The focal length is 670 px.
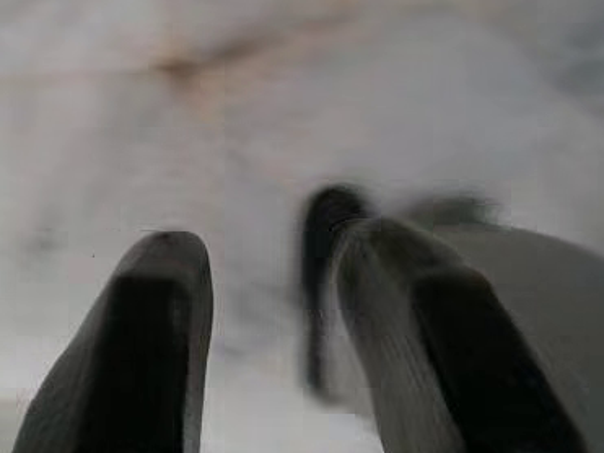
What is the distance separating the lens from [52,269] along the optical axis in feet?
2.118

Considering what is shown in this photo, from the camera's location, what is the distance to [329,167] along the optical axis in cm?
62.9

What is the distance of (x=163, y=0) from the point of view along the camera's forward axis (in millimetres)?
634

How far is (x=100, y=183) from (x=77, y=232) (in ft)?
0.177

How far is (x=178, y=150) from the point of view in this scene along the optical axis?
0.632m

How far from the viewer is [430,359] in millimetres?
67

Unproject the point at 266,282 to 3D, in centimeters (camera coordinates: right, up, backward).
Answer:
(-3.5, -5.3, -63.4)

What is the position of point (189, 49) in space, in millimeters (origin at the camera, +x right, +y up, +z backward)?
(-108, 170, -629)

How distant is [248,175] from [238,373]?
190 mm

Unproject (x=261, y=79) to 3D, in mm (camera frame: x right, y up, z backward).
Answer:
(-39, 139, -627)

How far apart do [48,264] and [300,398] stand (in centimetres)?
28.1

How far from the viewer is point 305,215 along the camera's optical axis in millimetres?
632

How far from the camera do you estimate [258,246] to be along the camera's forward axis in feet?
2.076

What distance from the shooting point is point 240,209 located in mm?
632

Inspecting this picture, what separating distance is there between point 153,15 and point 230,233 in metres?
0.227

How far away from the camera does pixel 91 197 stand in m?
0.640
